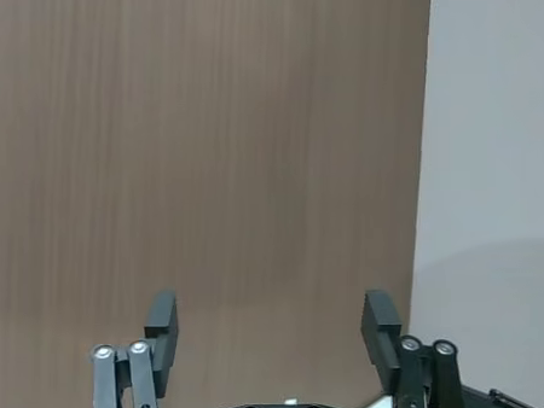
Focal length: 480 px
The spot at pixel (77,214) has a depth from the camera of 317 millimetres.
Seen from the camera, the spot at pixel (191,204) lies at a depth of 402 millimetres.
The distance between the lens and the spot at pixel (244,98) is 439 millimetres.
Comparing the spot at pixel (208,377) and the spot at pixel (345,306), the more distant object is the spot at pixel (345,306).
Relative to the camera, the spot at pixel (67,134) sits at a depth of 304 millimetres.
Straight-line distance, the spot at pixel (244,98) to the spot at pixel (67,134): 181 millimetres.
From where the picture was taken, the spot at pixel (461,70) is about 674 millimetres away.
